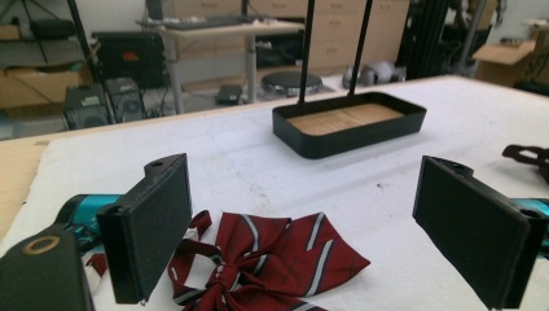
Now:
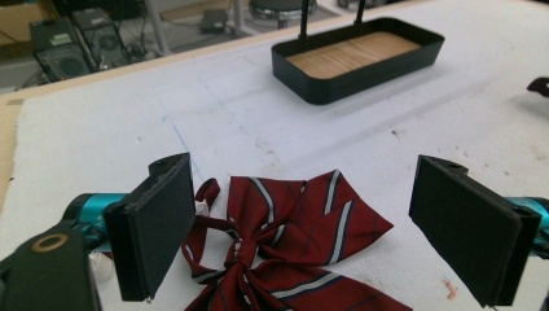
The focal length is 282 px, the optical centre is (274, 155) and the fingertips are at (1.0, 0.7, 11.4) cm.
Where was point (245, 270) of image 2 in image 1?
[224, 291]
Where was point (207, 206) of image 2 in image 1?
[197, 234]
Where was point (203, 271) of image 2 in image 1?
[186, 290]
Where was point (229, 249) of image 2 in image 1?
[212, 272]
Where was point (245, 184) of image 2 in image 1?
[235, 219]
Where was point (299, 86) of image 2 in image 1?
[295, 142]
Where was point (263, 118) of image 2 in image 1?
[259, 167]
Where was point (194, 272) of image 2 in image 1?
[176, 293]
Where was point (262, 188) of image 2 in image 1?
[250, 223]
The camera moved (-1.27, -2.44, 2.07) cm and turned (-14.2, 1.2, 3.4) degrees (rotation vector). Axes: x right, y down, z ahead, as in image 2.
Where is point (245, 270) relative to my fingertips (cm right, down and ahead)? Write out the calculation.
Same point in image 1: (224, 291)
Lens distortion: small
Corrected for the turn = (224, 291) rotated by (14.2, -1.2, -3.4) degrees = (228, 216)
Disparity in y = 216 - 270 = -54 px
Pixels from centre = 216 - 155 = 61 px
Depth = (focal length * move down - pixels from centre * move ahead) / disparity = (282 * (-2.44) - 61 * 2.07) / (-54) = (-688.08 - 126.27) / (-54) = -814.35 / (-54) = 15.1 cm
Right of the camera = (x - centre x) * depth / focal length = (245 - 274) * 15.1 / 282 = -1.6 cm
Down from the camera = (y - centre y) * depth / focal length = (270 - 155) * 15.1 / 282 = 6.2 cm
From the fingertips = (right, down, depth) - fingertips = (-1.6, 6.2, 15.1) - (1.0, 0.7, 11.4) = (-2.6, 5.5, 3.7) cm
Between the fingers? no
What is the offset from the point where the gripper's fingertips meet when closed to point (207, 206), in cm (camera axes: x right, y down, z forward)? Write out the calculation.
Same point in image 1: (197, 234)
Lens distortion: small
Corrected for the turn = (197, 234) rotated by (14.2, -1.2, -3.4) degrees = (196, 167)
Disparity in y = 167 - 206 = -39 px
Pixels from centre = 167 - 155 = 12 px
Depth = (focal length * move down - pixels from centre * move ahead) / disparity = (282 * (-2.44) - 12 * 2.07) / (-39) = (-688.08 - 24.84) / (-39) = -712.92 / (-39) = 18.3 cm
Right of the camera = (x - centre x) * depth / focal length = (207 - 274) * 18.3 / 282 = -4.3 cm
Down from the camera = (y - centre y) * depth / focal length = (206 - 155) * 18.3 / 282 = 3.3 cm
From the fingertips = (right, down, depth) - fingertips = (-4.3, 3.3, 18.3) - (1.0, 0.7, 11.4) = (-5.3, 2.6, 6.9) cm
Between the fingers? no
